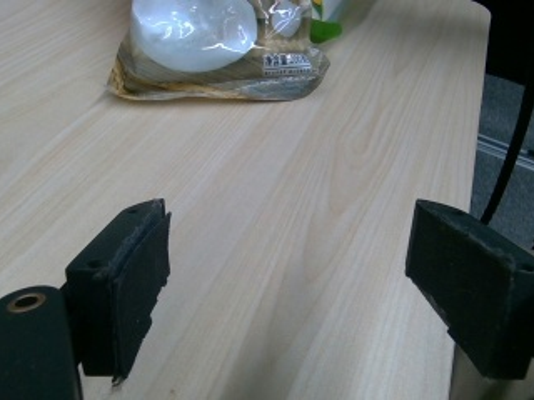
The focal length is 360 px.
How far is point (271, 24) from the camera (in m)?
0.248
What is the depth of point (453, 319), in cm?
8.2
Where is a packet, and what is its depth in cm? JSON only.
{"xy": [216, 49], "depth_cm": 22.6}
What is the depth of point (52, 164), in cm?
19.5
